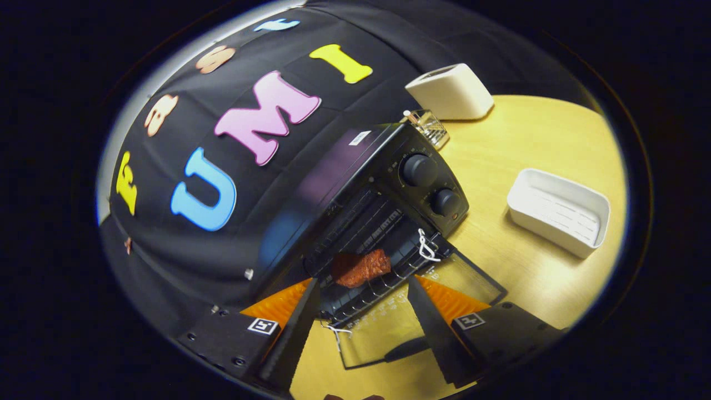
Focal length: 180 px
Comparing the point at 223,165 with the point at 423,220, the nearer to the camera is the point at 423,220.
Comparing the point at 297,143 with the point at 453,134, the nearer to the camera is the point at 453,134.
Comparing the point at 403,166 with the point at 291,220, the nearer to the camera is the point at 403,166.
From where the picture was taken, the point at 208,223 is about 56.5 centimeters away.
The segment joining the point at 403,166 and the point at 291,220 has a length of 15.4 centimeters.
